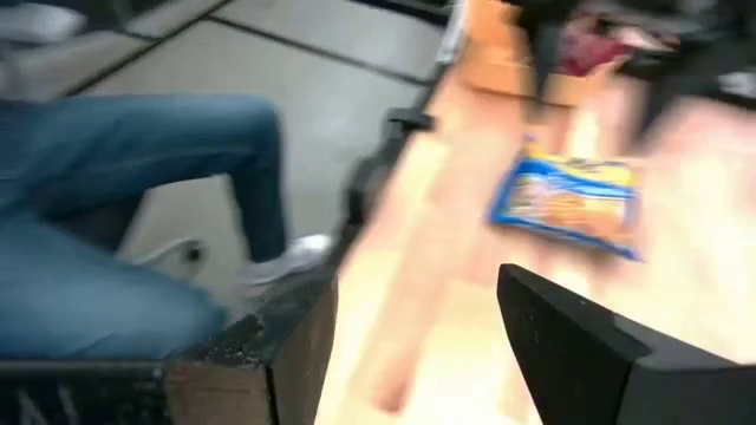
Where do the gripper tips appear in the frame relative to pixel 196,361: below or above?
Above.
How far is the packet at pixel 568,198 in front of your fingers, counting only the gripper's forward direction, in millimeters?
259 mm.
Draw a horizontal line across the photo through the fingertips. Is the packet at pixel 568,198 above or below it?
Above.
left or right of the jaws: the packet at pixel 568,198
Right.
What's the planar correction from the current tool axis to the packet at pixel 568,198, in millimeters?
Right: 174 mm and down: 60 mm.
